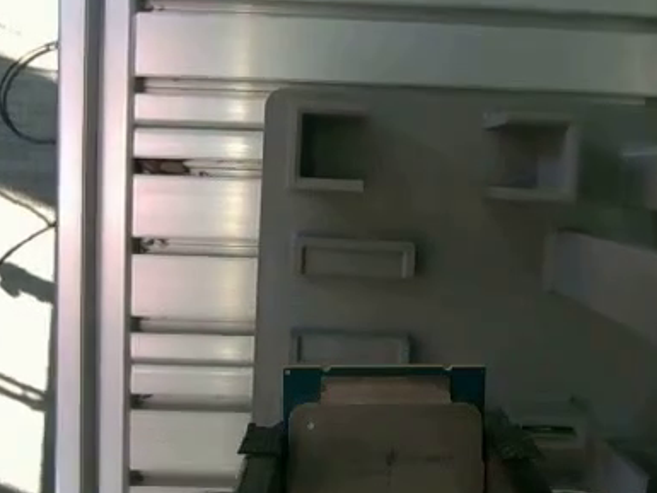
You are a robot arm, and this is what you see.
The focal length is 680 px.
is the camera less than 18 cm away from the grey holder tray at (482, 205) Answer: no
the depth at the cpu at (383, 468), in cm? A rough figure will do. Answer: 14
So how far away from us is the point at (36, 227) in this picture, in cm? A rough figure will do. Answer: 115
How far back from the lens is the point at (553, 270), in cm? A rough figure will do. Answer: 33
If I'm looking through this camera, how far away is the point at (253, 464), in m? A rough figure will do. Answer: 0.14
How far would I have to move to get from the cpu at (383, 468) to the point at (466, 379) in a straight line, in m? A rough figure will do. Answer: 0.03
